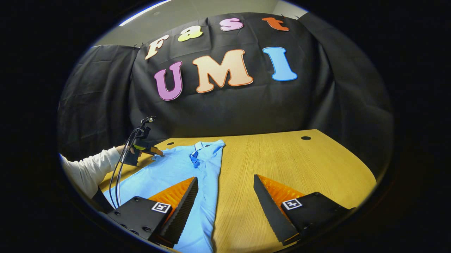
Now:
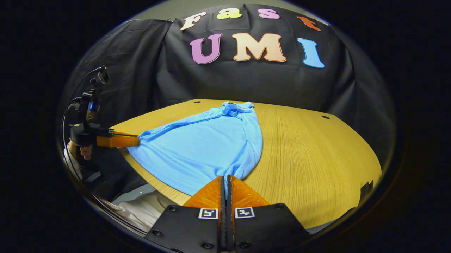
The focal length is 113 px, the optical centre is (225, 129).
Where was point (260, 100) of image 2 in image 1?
[233, 133]
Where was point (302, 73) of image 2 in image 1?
[273, 92]
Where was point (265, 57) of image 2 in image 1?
[230, 82]
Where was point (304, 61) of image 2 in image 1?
[273, 76]
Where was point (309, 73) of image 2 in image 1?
[281, 90]
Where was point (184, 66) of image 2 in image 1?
[152, 104]
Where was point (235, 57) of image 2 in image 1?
[198, 89]
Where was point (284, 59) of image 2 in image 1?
[250, 80]
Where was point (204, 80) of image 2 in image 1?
[174, 118]
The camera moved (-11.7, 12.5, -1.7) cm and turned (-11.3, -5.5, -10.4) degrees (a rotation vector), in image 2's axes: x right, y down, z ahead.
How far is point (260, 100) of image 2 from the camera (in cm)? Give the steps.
Same point in image 1: (233, 133)
Lens distortion: too large to triangulate
Estimated depth ≈ 74.7 cm
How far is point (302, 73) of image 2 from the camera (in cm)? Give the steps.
Same point in image 1: (273, 92)
Lens distortion: too large to triangulate
Estimated depth ≈ 53.0 cm
